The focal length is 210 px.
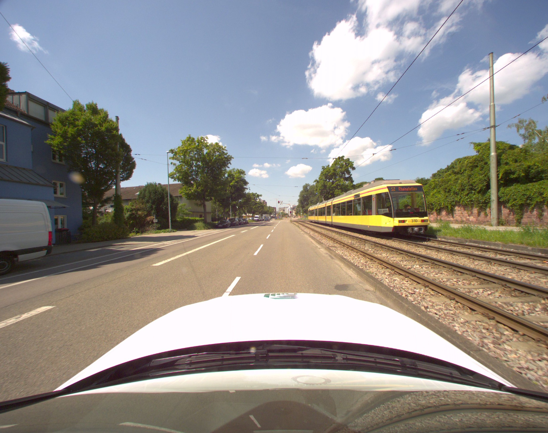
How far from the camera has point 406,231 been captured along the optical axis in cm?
1092

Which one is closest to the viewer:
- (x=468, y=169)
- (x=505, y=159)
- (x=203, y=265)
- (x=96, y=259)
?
(x=203, y=265)

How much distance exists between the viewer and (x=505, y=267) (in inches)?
207

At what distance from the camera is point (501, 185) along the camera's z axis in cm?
1411

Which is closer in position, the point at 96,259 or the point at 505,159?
the point at 96,259

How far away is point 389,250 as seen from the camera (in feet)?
28.0

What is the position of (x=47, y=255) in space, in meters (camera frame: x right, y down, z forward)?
(-9.57, 1.64, 8.53)

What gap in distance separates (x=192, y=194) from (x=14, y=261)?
2432 cm

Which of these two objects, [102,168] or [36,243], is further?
[102,168]

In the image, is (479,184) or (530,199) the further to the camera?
(479,184)

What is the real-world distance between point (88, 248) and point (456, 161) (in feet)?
94.3

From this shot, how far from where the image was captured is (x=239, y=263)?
261 inches

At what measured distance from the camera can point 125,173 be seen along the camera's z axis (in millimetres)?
19566

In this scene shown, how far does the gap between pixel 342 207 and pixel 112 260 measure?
17.2 metres

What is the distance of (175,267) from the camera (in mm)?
6273

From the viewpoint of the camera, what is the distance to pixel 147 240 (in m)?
17.0

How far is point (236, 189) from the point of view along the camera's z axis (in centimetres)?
4671

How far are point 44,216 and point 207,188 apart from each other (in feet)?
83.9

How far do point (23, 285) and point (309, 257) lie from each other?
26.4 feet

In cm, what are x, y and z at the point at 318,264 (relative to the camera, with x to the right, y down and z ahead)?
(125, 149, 630)

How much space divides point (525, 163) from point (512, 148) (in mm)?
2959

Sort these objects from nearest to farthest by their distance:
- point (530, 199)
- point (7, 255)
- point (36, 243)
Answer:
point (7, 255), point (36, 243), point (530, 199)

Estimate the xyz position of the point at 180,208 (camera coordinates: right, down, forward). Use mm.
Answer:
(-16795, -1105, 35381)
